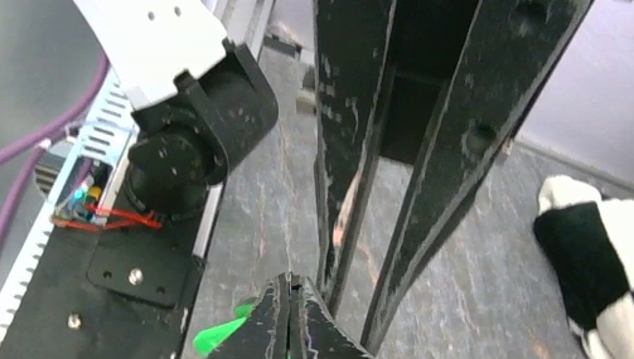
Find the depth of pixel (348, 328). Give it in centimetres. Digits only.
45.2

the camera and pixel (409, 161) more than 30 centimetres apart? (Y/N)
N

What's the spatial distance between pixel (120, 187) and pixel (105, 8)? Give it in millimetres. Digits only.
172

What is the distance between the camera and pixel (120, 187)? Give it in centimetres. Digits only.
43.9

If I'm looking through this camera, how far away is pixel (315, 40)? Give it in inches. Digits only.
5.6

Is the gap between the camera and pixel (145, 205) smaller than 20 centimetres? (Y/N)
N

